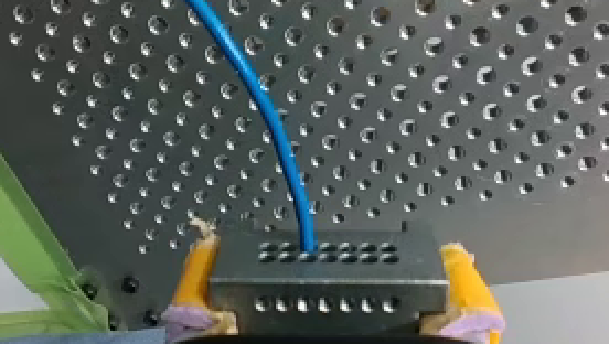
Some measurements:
### If I'm looking through this camera, how far away is the spot at pixel (69, 164), in mm? Roughly is fine. Just the number.
364

### Estimate the distance from the camera to the spot at pixel (98, 151). I need it in mm. Roughly is fine. Just the number.
358

### What depth does the camera see the spot at pixel (574, 106) at, in mm? Roughly is fine. Just the number.
309

### Taking the spot at pixel (338, 7) as the reference, how far behind it is the spot at pixel (120, 303) in depth, in mm? Roughly is fine. Just the number.
136

### The spot at pixel (596, 100) closer than 200 mm to the lens? Yes or no?
No.

